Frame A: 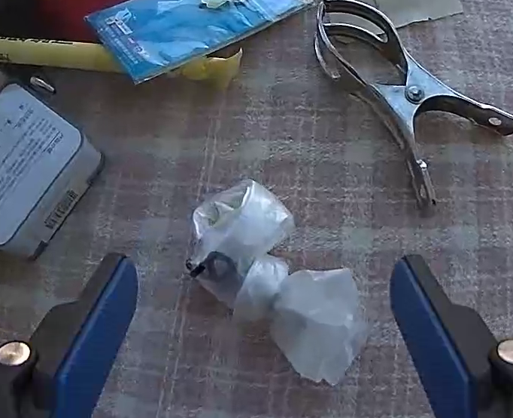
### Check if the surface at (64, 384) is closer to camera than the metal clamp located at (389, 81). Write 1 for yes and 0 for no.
1

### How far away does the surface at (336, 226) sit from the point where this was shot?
19.5cm.

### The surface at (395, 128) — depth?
19.4cm.

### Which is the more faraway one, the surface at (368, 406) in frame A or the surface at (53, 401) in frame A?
The surface at (368, 406) in frame A.

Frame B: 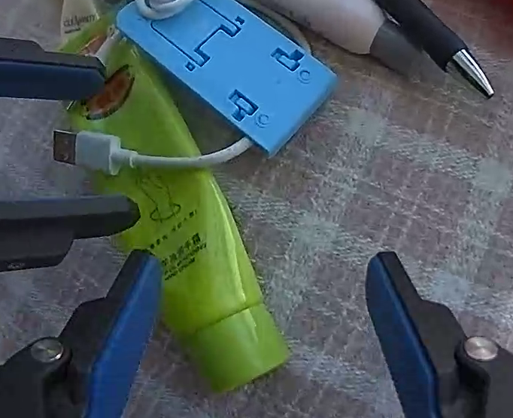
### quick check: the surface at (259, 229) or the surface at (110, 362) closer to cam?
The surface at (110, 362).

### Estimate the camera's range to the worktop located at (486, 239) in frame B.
13.7cm.

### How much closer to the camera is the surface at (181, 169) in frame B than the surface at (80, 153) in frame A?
4.5cm.

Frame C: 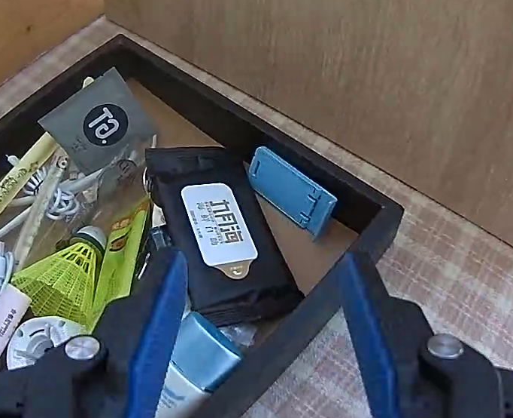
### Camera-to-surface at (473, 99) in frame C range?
27.7cm.

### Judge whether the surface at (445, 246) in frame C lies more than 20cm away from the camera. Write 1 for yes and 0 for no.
1

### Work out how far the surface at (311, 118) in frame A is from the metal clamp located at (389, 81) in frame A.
4.3cm.

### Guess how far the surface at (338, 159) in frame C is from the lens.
38.2cm.

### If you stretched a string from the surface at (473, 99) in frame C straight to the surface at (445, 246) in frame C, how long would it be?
11.3cm.

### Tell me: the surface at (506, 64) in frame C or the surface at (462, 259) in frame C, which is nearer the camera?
The surface at (506, 64) in frame C.

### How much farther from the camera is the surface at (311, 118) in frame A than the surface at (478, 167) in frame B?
6.9cm.

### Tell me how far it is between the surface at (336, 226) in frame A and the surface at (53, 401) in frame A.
14.4cm.

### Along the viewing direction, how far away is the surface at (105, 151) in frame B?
15.2cm.

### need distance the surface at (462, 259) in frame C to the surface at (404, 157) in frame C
9.0cm.

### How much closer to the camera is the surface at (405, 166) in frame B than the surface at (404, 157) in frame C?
19.7cm.

